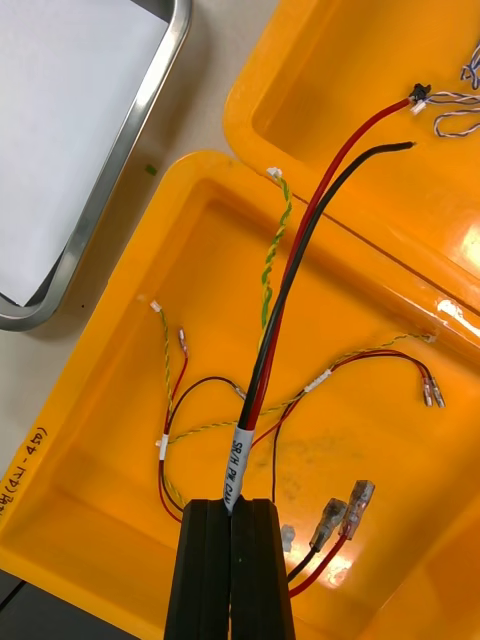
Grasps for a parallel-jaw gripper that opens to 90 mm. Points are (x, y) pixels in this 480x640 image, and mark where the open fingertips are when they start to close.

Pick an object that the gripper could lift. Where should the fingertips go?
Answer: [[264, 142], [295, 249]]

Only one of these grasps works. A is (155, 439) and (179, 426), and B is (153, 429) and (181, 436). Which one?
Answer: B

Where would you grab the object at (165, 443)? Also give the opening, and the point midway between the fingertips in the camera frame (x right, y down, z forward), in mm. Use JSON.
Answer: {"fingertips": [[150, 428], [184, 438]], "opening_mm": 28, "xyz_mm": [-50, 89, 309]}

